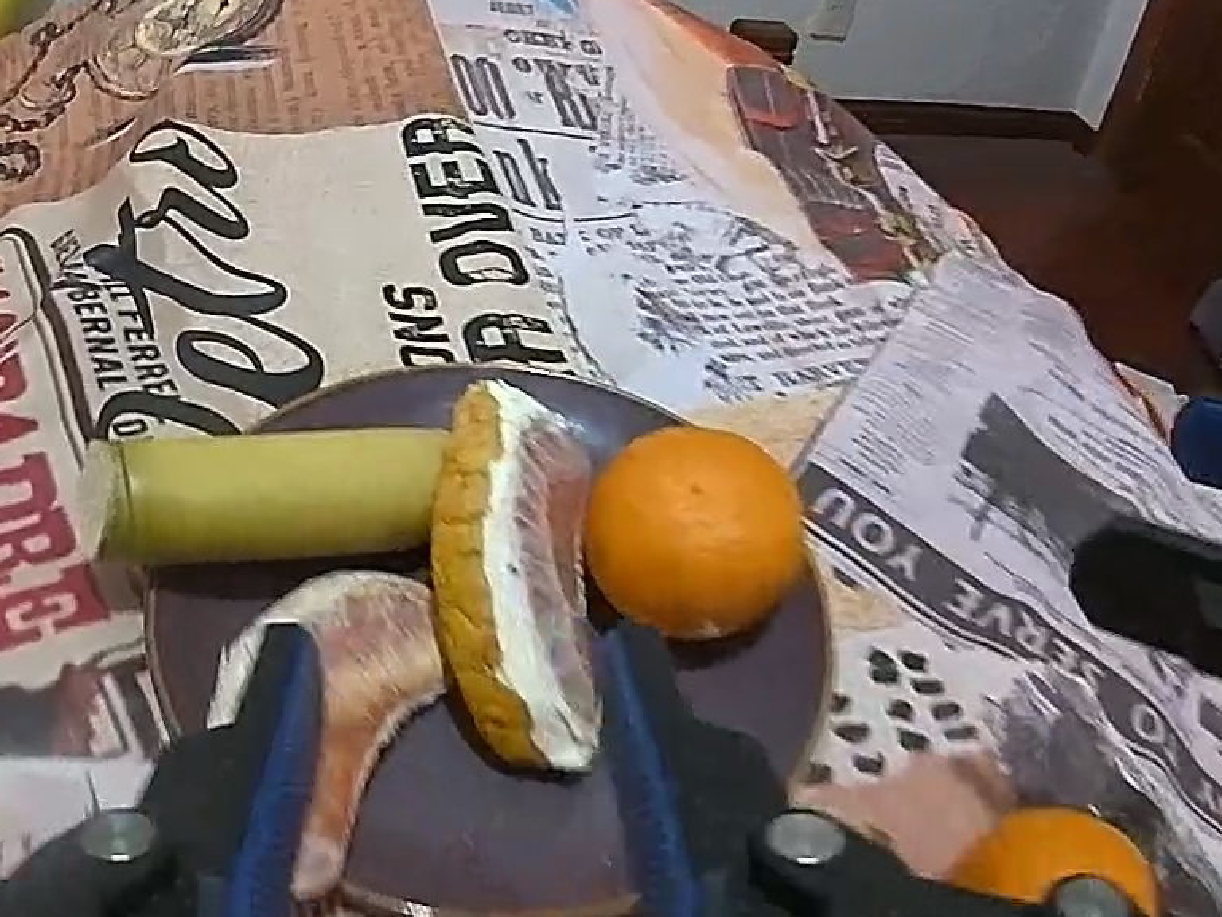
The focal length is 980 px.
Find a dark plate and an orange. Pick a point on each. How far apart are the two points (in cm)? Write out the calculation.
Dark plate: pixel (468, 847), depth ≈ 22.2 cm
Orange: pixel (689, 516), depth ≈ 25.8 cm
Difference in the image plane ≈ 9.8 cm
Depth difference = 25.8 - 22.2 = 3.6 cm
Total distance = sqrt(difference in the image plane^2 + depth difference^2) = sqrt(9.8^2 + 3.6^2) = 10.4 cm
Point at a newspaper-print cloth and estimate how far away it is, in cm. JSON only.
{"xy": [212, 193], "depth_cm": 43.5}
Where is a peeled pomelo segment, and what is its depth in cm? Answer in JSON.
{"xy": [513, 479], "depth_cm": 26.4}
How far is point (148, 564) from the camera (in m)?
0.249
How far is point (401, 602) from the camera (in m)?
0.264
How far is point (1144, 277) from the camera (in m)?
1.679
